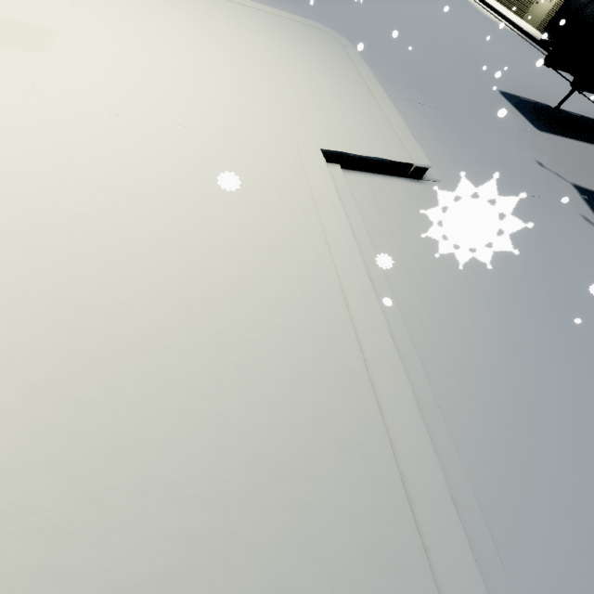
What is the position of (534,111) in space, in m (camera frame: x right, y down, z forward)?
(7.62, -5.95, 9.55)

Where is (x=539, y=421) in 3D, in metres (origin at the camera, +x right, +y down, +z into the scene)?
(2.53, 1.30, 3.09)

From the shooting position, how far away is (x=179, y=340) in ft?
7.32

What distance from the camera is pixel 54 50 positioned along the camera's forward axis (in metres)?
3.69

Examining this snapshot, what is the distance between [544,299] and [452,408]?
8.82ft

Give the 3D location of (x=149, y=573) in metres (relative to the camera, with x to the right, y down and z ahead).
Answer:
(-0.77, 1.44, 1.55)

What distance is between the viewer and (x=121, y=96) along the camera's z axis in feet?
11.7

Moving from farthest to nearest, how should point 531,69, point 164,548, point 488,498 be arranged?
point 531,69, point 488,498, point 164,548

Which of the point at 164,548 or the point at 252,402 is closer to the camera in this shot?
the point at 164,548

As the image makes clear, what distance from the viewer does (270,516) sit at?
5.96 feet

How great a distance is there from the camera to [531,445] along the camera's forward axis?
9.55 ft

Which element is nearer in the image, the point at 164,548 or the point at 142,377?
the point at 164,548

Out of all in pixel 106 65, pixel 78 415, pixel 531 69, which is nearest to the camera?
pixel 78 415

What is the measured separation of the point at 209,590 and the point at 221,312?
5.51 feet

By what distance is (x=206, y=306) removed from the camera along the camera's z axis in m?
2.43

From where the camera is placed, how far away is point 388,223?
13.6 feet

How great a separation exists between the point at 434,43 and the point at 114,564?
1519cm

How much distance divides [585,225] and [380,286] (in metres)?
5.75

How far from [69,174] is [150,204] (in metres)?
0.77

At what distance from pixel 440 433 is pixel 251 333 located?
6.15 ft

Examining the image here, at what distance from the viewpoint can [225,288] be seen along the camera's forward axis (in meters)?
2.58

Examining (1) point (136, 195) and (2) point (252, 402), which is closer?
(2) point (252, 402)

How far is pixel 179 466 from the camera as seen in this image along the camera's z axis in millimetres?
1810
